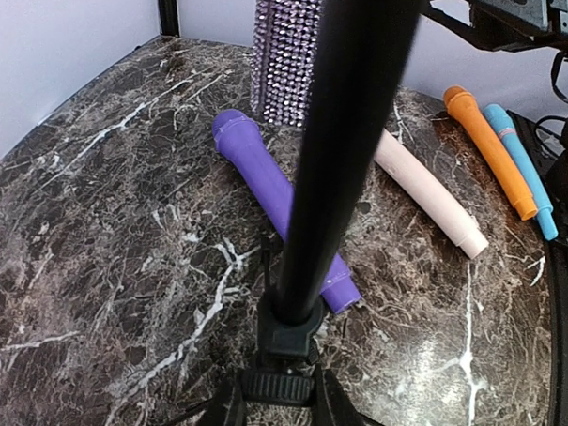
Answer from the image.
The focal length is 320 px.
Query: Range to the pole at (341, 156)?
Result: 38 mm
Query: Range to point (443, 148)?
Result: 392 mm
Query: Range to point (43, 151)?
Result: 335 mm
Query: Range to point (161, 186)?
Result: 314 mm
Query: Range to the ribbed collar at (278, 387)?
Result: 79 mm
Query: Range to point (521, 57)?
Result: 414 mm
